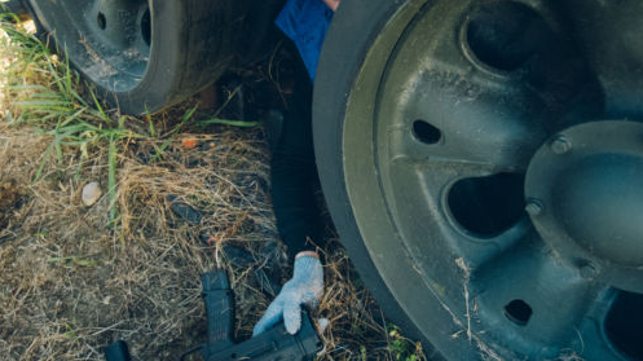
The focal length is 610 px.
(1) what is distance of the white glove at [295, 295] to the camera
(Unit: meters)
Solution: 1.137 m
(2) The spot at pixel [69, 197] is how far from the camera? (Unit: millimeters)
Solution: 1427 mm
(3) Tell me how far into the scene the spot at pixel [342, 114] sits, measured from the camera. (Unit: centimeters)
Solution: 87.2 cm
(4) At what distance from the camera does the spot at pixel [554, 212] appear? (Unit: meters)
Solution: 0.849 m
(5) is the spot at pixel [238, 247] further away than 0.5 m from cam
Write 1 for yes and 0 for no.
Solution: 1
